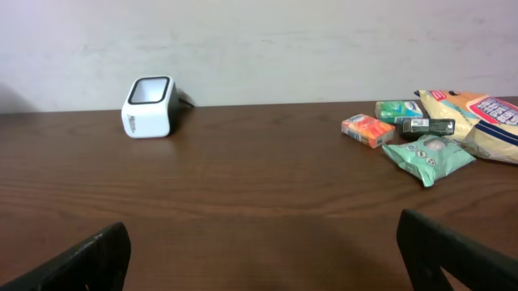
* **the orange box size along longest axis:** 79 mm
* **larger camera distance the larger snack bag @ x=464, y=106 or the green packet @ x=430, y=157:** the larger snack bag
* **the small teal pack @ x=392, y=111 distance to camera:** 474 mm
